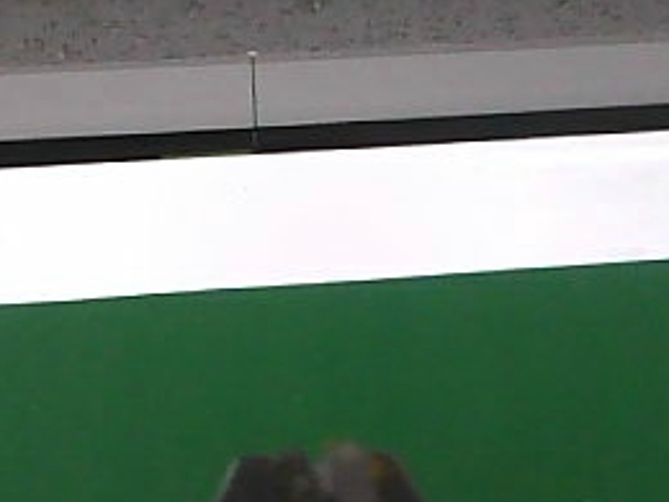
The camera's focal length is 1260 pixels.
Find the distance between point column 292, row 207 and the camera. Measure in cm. about 57.0cm
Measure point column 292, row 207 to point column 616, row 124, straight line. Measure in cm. about 16.9cm
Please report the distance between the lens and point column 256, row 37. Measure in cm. about 55.9cm
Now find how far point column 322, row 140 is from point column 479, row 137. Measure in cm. about 7.6cm
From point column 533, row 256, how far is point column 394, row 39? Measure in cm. about 11.5cm
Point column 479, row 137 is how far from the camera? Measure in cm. about 61.5cm
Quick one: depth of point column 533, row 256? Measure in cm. about 54.3cm
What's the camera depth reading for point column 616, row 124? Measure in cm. about 61.7cm
